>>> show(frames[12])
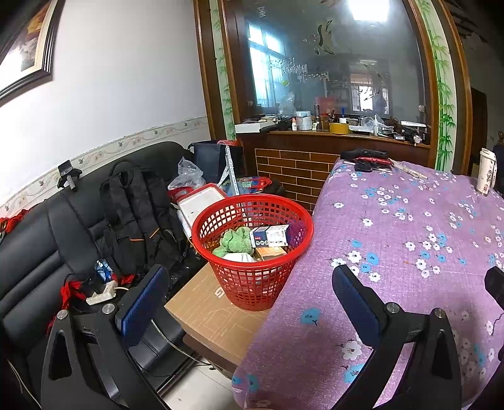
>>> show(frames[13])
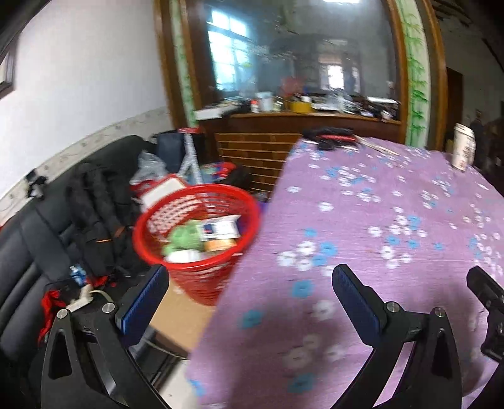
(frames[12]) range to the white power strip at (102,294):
557 mm
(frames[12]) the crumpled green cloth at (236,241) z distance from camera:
359 mm
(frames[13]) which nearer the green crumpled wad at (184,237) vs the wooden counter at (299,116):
the green crumpled wad
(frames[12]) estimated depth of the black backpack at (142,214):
686 mm
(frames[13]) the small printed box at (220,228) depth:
353 mm
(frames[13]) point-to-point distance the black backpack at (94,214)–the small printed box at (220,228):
603 mm
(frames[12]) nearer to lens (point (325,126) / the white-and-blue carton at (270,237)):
the white-and-blue carton at (270,237)
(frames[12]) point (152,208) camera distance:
704 mm
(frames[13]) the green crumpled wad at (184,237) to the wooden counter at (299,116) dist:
826 mm
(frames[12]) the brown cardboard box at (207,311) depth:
368 mm
